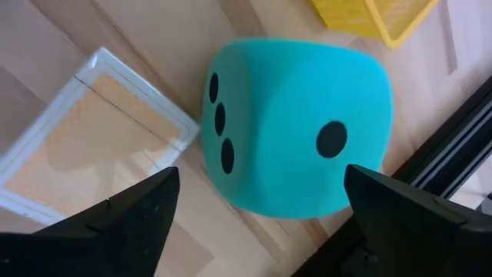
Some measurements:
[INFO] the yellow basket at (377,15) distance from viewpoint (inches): 5
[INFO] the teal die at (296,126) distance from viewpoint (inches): 4
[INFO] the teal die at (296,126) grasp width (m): 0.10
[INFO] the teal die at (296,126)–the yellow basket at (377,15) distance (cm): 8
